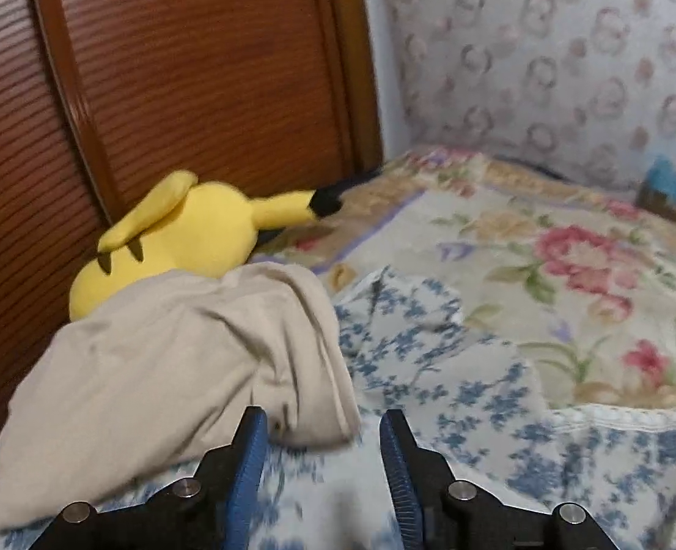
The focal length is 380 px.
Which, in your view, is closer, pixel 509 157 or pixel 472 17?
pixel 472 17

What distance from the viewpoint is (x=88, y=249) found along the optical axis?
642 millimetres

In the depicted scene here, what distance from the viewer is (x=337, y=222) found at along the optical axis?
78.2 centimetres

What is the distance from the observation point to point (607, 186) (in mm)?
1385

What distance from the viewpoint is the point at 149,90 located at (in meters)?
0.61

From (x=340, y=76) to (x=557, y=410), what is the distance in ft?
3.21

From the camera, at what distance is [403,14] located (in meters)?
1.57

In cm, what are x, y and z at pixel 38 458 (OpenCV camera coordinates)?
(-18.2, 10.5, 15.3)

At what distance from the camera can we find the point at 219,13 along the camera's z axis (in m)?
0.65

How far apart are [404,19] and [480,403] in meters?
1.90

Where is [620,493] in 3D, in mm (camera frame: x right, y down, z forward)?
(353, 249, 303)

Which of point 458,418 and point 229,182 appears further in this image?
point 229,182

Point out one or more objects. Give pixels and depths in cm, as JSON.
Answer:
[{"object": "floral blanket", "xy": [607, 282], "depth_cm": 63.4}, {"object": "beige garment", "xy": [160, 367], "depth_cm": 18.0}]

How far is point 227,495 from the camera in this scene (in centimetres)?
7.2

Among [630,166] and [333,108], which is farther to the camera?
[630,166]

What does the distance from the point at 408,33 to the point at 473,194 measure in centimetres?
123.0

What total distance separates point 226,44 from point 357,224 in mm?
503

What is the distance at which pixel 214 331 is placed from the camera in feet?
0.62
